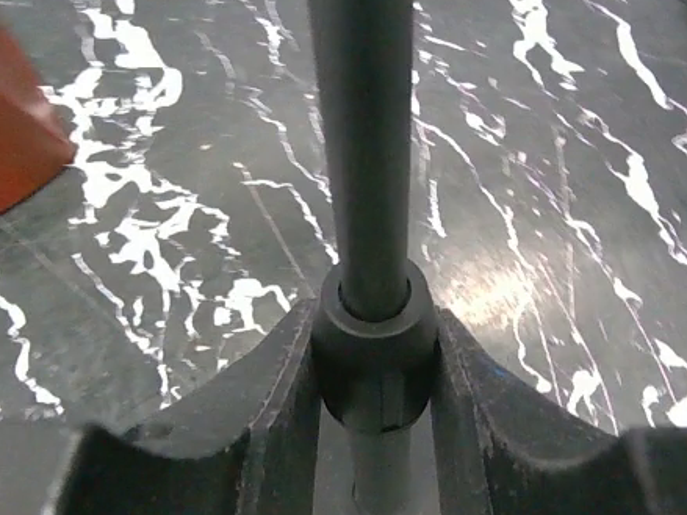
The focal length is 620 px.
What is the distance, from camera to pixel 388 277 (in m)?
0.10

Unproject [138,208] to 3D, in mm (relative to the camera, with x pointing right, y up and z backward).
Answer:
(-91, 22, -280)

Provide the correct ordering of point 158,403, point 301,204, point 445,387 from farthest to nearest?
point 301,204 > point 158,403 > point 445,387

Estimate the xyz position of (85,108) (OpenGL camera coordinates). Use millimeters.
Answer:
(-121, 70, -292)

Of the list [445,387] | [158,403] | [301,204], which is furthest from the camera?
[301,204]

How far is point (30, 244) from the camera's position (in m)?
0.28

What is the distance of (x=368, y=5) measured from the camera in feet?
0.20

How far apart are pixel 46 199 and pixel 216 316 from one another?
3.74 inches

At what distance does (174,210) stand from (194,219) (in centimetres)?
1.0

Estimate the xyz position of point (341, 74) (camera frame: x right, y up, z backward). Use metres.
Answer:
(0.000, 0.021, -0.069)

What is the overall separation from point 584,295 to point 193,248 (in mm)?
176

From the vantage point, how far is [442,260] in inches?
10.79

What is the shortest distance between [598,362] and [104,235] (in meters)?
0.23

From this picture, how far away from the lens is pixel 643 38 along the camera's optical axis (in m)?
0.30

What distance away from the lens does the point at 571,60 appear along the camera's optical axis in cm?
30.0

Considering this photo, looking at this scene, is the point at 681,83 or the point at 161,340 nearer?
the point at 161,340

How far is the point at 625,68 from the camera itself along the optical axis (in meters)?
0.30

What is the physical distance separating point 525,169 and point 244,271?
0.453 feet

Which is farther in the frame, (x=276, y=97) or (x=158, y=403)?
(x=276, y=97)

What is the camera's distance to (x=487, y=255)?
0.901 ft

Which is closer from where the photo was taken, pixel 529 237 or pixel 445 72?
pixel 529 237

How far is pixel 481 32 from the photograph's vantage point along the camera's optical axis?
0.997ft

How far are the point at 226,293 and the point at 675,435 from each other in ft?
0.81
